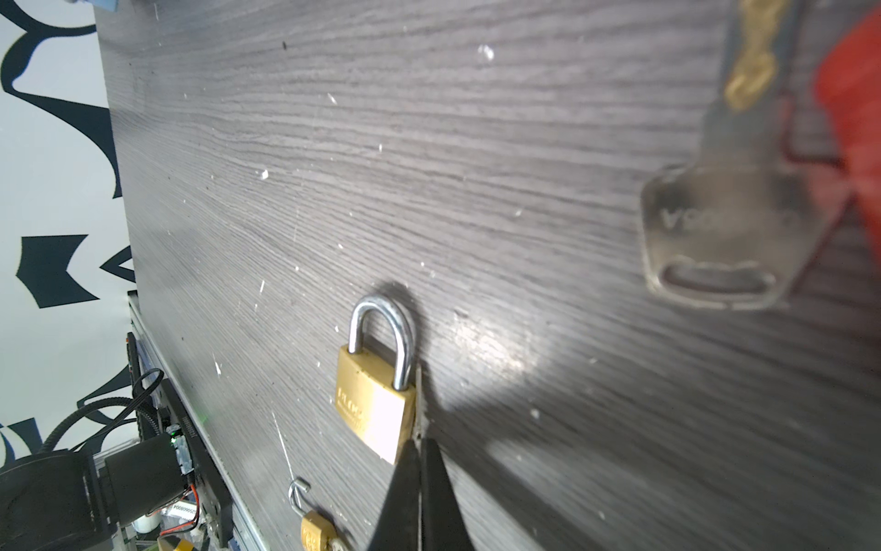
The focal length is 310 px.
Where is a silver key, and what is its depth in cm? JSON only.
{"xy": [741, 213], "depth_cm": 5.0}
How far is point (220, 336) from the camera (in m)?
0.23
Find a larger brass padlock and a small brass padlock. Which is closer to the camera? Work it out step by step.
Larger brass padlock: at (374, 389), depth ≈ 10.3 cm
Small brass padlock: at (316, 529), depth ≈ 15.7 cm
Depths: 10.3 < 15.7
Answer: larger brass padlock
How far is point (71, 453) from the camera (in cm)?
26.8
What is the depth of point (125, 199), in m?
0.39
